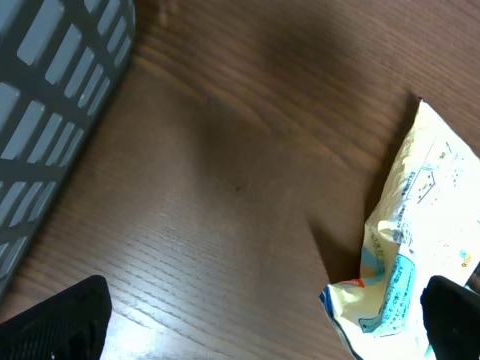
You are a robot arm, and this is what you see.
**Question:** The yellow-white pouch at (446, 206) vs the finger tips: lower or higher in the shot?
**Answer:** higher

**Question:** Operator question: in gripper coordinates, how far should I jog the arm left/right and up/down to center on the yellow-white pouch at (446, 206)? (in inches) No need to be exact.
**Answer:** right 6, down 2

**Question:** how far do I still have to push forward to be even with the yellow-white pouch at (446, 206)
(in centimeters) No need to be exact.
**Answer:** 14

